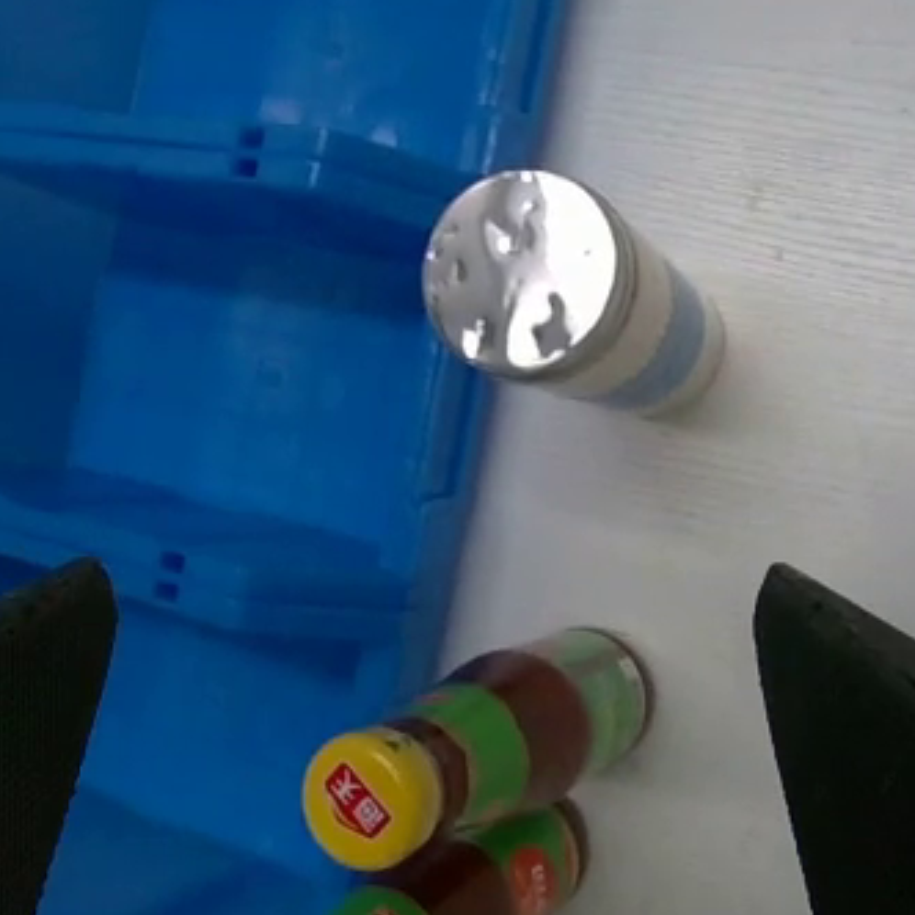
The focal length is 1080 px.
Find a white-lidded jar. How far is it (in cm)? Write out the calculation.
Pixel: (552, 296)
Endpoints: (550, 388), (604, 200)
Size in pixels = √((604 − 550)² + (388 − 200)²) = 196 px
True size ≈ 5.3 cm
Depth = focal length × true size / size in pixels = 1080 × 5.3 / 196 = 29.2 cm
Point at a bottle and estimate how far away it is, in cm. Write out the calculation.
Pixel: (527, 720)
Endpoints: (443, 682), (509, 812)
Size in pixels = √((509 − 443)² + (812 − 682)²) = 146 px
True size ≈ 4.1 cm
Depth = focal length × true size / size in pixels = 1080 × 4.1 / 146 = 30.3 cm
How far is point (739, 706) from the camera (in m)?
0.412
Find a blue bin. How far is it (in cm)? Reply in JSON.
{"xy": [246, 20], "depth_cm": 51.3}
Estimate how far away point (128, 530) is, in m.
0.394
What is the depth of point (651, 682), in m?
0.426
